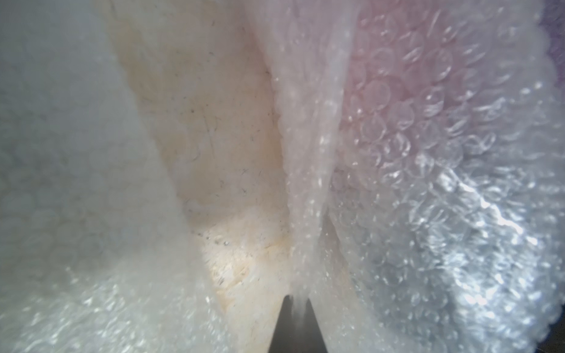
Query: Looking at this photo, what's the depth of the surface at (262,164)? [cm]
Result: 14.9 cm
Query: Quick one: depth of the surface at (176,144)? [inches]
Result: 4.8 in
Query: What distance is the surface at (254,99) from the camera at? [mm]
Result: 140 mm
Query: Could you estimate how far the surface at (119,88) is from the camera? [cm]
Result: 10.6 cm
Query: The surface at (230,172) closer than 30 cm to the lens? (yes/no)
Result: yes
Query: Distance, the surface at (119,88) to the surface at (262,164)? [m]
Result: 0.088 m
